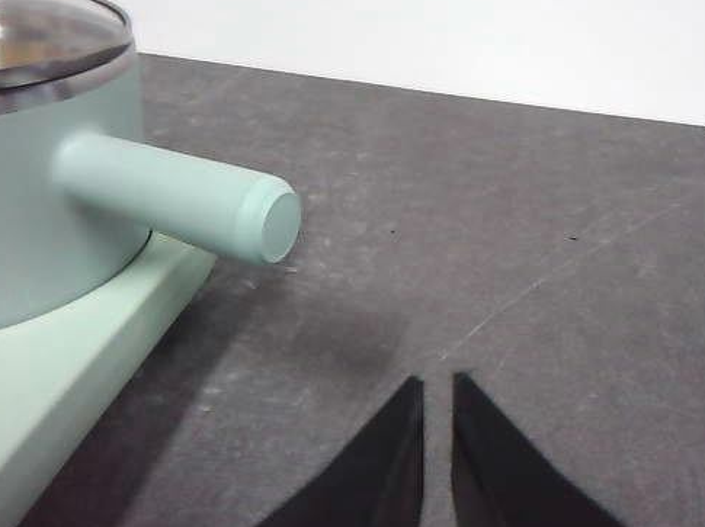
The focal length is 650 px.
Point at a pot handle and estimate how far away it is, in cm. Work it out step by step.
Pixel: (179, 195)
Endpoints: (53, 164), (299, 229)
Span in the image = √((299 - 53)² + (229 - 164)²) = 254 px
Real span ≈ 8.8 cm
Depth = focal length · real span / span in the image = 650 · 8.8 / 254 = 22.5 cm
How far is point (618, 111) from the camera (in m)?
0.714
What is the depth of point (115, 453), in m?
0.265
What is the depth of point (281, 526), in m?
0.074
